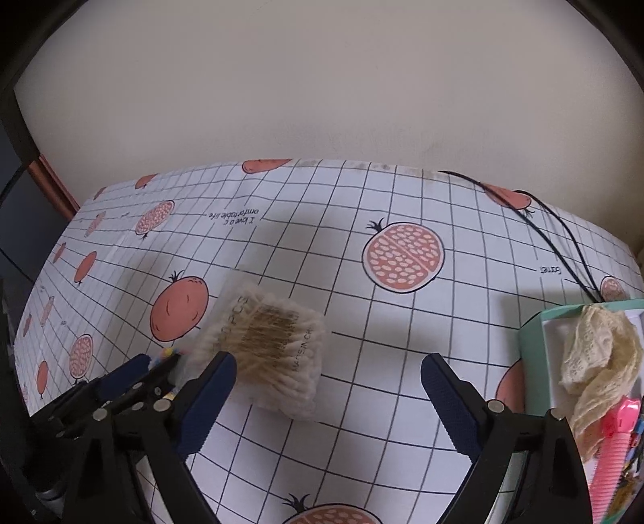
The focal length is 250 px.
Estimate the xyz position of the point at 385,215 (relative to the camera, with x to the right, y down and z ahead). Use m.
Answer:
(0.052, -0.059, 0.206)

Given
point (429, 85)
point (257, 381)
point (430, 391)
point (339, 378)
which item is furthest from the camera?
point (429, 85)

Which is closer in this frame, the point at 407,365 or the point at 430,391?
the point at 430,391

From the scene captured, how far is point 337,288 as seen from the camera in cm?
17.6

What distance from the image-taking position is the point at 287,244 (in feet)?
0.671

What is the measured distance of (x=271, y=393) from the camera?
0.394 feet

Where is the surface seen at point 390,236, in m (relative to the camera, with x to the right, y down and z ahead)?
(0.052, -0.038, 0.192)

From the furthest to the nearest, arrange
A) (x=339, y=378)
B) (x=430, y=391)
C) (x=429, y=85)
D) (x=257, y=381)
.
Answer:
(x=429, y=85), (x=339, y=378), (x=257, y=381), (x=430, y=391)

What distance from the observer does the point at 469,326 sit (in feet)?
0.478

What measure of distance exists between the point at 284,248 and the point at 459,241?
0.482ft

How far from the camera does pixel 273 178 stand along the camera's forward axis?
0.258m

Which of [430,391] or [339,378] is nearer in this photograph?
[430,391]

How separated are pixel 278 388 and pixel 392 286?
0.335 feet

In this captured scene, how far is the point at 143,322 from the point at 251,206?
158mm

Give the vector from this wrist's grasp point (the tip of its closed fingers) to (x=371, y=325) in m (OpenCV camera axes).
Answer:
(0.028, -0.009, 0.029)

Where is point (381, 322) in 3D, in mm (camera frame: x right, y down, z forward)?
(36, 25, 158)

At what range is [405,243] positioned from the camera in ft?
0.610

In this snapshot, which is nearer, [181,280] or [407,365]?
[407,365]

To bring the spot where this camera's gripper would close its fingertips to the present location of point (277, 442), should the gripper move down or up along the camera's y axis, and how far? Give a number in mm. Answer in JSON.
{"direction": "down", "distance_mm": 60}

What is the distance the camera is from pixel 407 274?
17.3 cm

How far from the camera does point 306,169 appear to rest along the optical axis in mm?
258

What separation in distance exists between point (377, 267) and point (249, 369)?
11.3cm

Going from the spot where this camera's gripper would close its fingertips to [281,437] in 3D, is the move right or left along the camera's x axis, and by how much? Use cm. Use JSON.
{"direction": "left", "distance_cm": 2.8}

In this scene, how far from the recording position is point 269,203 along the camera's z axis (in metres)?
0.236

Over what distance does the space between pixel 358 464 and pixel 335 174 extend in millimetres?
255

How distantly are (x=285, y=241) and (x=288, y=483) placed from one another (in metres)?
0.182

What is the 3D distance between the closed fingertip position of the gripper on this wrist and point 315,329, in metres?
0.014
